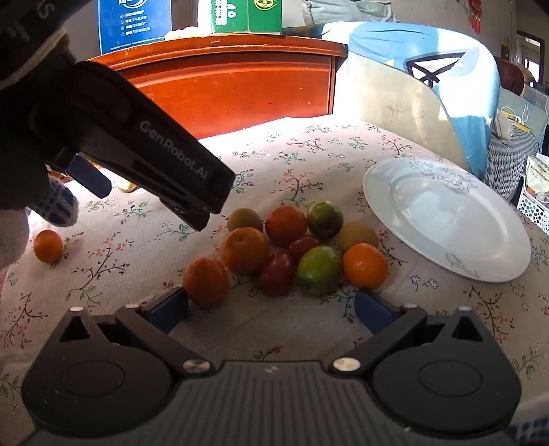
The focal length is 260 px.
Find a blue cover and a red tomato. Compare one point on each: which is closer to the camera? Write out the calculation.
Blue cover: pixel (467, 93), depth ≈ 24.2 cm
Red tomato: pixel (279, 271), depth ≈ 15.4 cm
Compare the depths: 15.4 < 24.2
Closer: red tomato
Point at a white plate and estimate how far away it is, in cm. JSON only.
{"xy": [435, 206], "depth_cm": 22.7}
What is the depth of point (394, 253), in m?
0.185
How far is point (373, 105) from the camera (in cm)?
41.0
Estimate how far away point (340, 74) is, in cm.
44.6
